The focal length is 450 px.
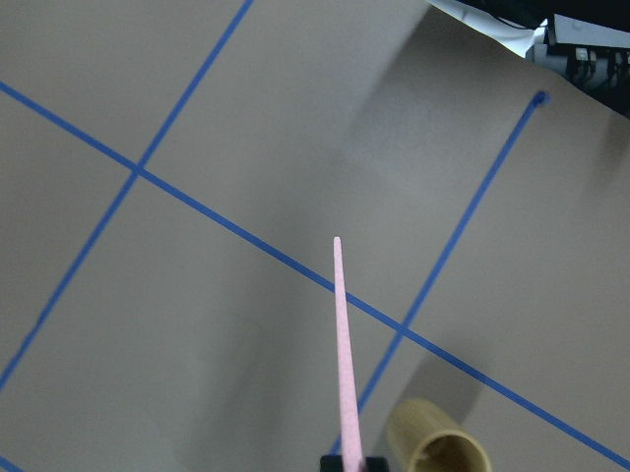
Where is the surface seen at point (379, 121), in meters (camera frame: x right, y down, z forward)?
(0.085, -0.152, 0.609)

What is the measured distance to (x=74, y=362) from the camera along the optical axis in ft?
1.886

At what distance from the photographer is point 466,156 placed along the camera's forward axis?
1.989 ft

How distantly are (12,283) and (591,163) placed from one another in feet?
2.541

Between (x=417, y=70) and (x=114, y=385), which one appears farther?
(x=417, y=70)

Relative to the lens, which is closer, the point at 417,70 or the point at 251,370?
the point at 251,370

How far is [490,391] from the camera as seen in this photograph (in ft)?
1.904

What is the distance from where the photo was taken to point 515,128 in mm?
611

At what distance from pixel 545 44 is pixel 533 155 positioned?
0.170 m

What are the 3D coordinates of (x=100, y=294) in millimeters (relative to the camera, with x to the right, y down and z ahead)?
(-276, 77, 583)

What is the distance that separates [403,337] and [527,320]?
16.3 centimetres

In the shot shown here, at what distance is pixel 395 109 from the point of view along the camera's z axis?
61.0 centimetres

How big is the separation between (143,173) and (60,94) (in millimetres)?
156

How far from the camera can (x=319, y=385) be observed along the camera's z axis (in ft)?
1.895

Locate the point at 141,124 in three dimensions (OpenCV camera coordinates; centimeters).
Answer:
(-23.2, -14.6, 60.3)

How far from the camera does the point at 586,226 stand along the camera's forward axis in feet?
1.970

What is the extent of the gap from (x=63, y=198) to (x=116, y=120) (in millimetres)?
123

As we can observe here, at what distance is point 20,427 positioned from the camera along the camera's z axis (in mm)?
567

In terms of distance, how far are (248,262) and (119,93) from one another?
0.284 metres

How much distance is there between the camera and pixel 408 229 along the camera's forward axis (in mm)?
596
